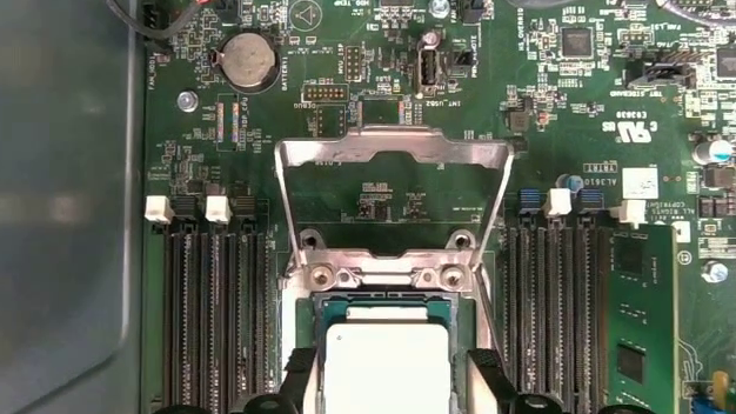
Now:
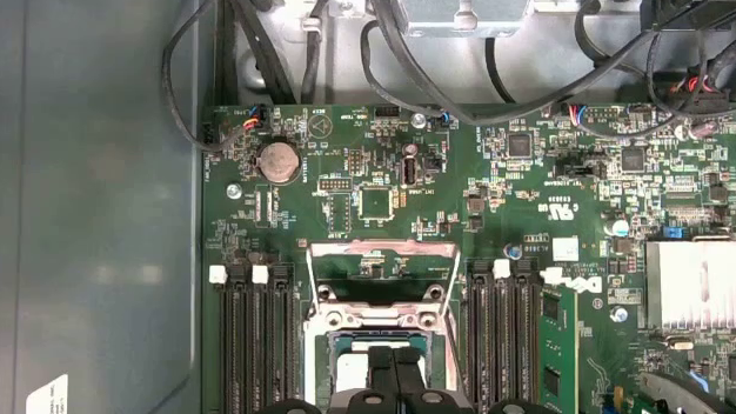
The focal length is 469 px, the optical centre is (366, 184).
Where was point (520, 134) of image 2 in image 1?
[577, 27]
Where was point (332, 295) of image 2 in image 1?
[319, 242]
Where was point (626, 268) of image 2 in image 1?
[724, 209]
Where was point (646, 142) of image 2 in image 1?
out of view
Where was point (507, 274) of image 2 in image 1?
[566, 209]
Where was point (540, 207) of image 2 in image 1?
[605, 126]
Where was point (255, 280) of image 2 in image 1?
[211, 217]
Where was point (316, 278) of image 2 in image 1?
[298, 218]
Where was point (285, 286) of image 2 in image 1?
[253, 226]
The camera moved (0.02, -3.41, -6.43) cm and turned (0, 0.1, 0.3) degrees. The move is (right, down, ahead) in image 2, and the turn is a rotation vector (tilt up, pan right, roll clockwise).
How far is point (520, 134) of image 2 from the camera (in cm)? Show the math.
In image 1: (577, 27)
Lens distortion: small
With the camera's turn undone = (577, 27) rotated by (0, -0.1, -0.3) degrees = (575, 26)
Parallax in y = 26 − 134 = -108 px
Pixels from centre = 26 − 184 = -158 px
Depth = (focal length × move down − pixels from centre × move ahead) ÷ parallax = (469 × (-3.41) − (-158) × (-6.43)) ÷ (-108) = (-1599.29 − 1015.94) ÷ (-108) = -2615.23 ÷ (-108) = 24.2 cm
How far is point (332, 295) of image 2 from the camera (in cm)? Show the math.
In image 1: (319, 242)
Lens distortion: small
With the camera's turn undone = (319, 242) rotated by (0, -0.1, -0.3) degrees = (318, 242)
Parallax in y = 242 − 295 = -53 px
Pixels from centre = 242 − 184 = 58 px
Depth = (focal length × move down − pixels from centre × move ahead) ÷ parallax = (469 × (-3.41) − 58 × (-6.43)) ÷ (-53) = (-1599.29 − (-372.94)) ÷ (-53) = -1226.35 ÷ (-53) = 23.1 cm
